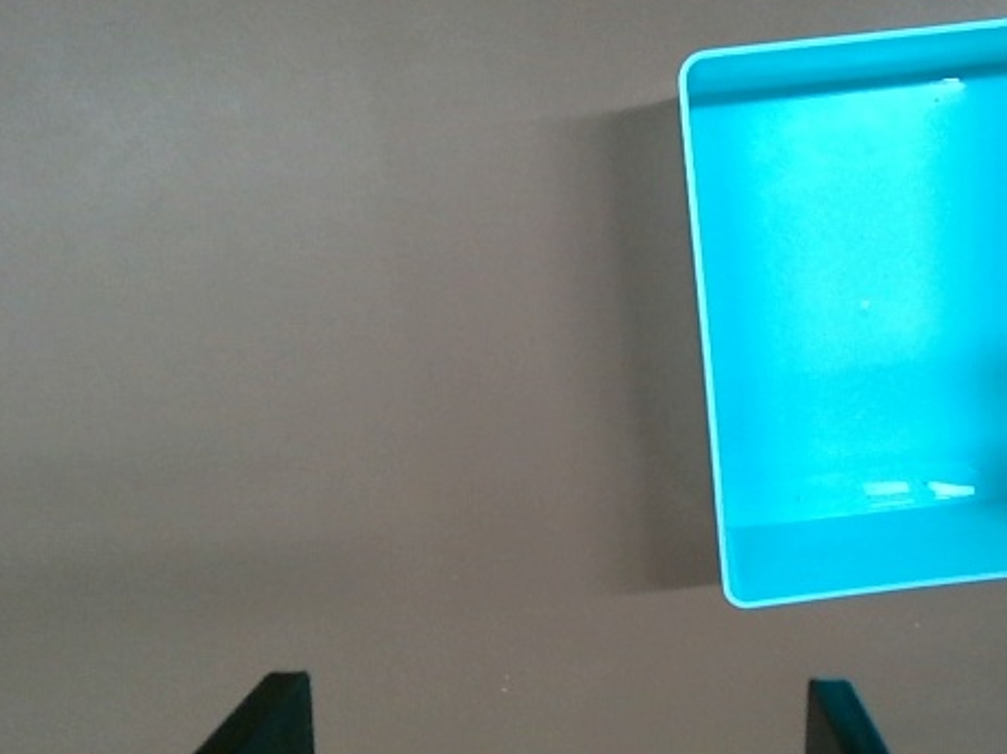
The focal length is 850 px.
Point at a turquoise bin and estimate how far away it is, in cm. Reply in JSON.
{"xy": [907, 190], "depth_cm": 56.1}
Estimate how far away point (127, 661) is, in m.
0.620
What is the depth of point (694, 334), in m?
0.579
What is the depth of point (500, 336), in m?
0.577
